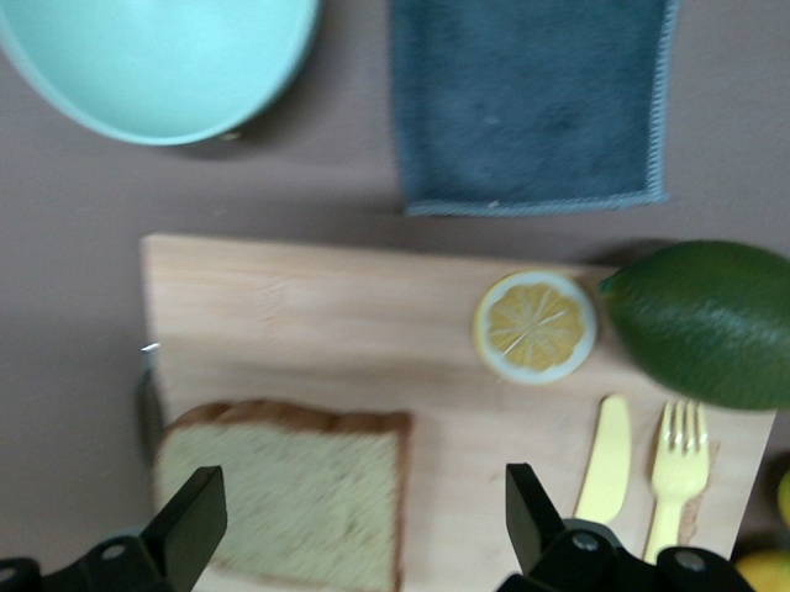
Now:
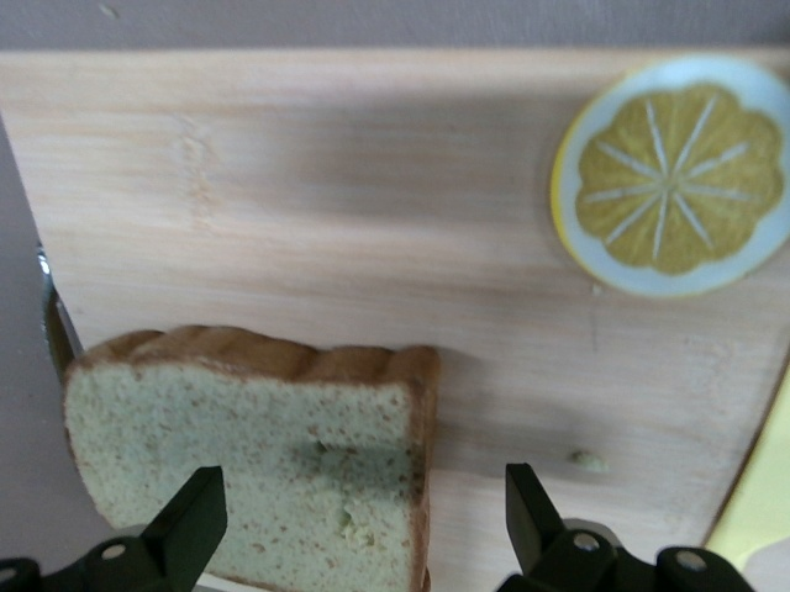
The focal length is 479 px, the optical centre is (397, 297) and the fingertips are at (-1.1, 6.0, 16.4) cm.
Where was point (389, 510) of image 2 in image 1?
[380, 517]
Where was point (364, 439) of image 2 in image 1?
[368, 469]
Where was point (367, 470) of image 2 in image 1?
[368, 490]
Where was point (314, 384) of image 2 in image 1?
[340, 434]
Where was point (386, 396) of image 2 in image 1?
[384, 440]
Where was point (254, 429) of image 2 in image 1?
[295, 467]
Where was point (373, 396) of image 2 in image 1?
[376, 441]
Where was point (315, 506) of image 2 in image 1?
[330, 518]
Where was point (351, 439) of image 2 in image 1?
[359, 470]
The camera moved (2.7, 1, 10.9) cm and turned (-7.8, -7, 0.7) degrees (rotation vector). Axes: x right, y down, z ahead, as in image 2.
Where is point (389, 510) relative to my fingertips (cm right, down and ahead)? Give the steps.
In image 1: (380, 517)
Lens distortion: small
Corrected for the turn = (380, 517) rotated by (7.8, 7, -0.7) degrees = (440, 443)
Disparity in y = 443 − 510 = -67 px
Pixels from centre = 443 − 297 = 146 px
Depth = (focal length × move down − pixels from centre × move ahead) ÷ disparity = (479 × 1 − 146 × 10.9) ÷ (-67) = (479 − 1591.4) ÷ (-67) = -1112.4 ÷ (-67) = 16.6 cm
Right of the camera = (x − centre x) × depth ÷ focal length = (389 − 397) × 16.6 ÷ 479 = -0.3 cm
Down from the camera = (y − centre y) × depth ÷ focal length = (510 − 297) × 16.6 ÷ 479 = 7.4 cm
Offset = (right, down, depth) − fingertips = (-0.3, 7.4, 16.6) − (-1.1, 6.0, 16.4) = (0.8, 1.4, 0.2) cm
Would closing now pinch that exact spot? maybe
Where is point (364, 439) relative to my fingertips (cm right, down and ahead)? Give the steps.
In image 1: (368, 469)
Lens distortion: small
Corrected for the turn = (368, 469) rotated by (7.8, 7, -0.7) degrees = (428, 398)
Disparity in x = 428 − 364 = 64 px
Pixels from centre = 428 − 397 = 31 px
Depth = (focal length × move right − pixels from centre × move ahead) ÷ disparity = (479 × 2.7 − 31 × 10.9) ÷ 64 = (1293.3 − 337.9) ÷ 64 = 955.4 ÷ 64 = 14.9 cm
Right of the camera = (x − centre x) × depth ÷ focal length = (364 − 397) × 14.9 ÷ 479 = -1.0 cm
Down from the camera = (y − centre y) × depth ÷ focal length = (439 − 297) × 14.9 ÷ 479 = 4.4 cm
Offset = (right, down, depth) − fingertips = (-1.0, 4.4, 14.9) − (-1.1, 6.0, 16.4) = (0.1, -1.6, -1.5) cm
Would closing now pinch that exact spot? maybe
